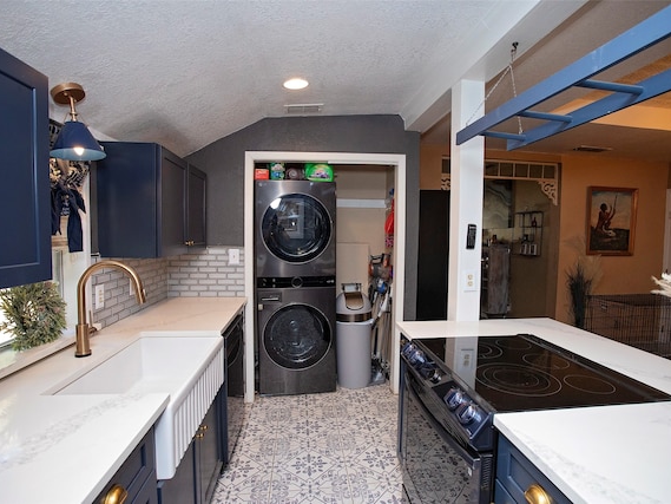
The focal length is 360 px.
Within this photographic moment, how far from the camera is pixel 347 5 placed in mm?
1482

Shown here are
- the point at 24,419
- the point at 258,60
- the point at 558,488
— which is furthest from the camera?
the point at 258,60

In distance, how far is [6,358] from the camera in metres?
1.39

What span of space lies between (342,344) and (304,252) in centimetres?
92

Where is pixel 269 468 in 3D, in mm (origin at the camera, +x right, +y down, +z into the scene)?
(-403, 1325, 2209)

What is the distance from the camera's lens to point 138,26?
1349 millimetres

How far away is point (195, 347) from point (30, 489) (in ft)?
3.89

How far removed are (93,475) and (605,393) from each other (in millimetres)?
1429

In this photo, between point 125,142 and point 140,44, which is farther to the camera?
point 125,142

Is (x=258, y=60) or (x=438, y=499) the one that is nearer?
(x=438, y=499)

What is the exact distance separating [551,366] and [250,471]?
1806mm

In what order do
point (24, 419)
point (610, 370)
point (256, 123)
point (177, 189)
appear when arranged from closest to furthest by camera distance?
point (24, 419), point (610, 370), point (177, 189), point (256, 123)

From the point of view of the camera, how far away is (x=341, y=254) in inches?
153

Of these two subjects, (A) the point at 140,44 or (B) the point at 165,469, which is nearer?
(B) the point at 165,469

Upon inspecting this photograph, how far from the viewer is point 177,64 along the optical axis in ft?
5.52

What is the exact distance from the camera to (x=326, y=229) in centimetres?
310

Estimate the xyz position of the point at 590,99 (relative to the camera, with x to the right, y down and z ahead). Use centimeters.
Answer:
(205, -122, 281)

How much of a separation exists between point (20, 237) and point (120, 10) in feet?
2.74

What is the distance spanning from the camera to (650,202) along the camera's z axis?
4542mm

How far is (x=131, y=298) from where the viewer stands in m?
2.34

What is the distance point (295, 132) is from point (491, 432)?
2.66m

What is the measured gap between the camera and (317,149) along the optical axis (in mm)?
3059

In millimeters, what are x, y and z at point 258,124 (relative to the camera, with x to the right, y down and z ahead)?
(-642, -1071, 3030)
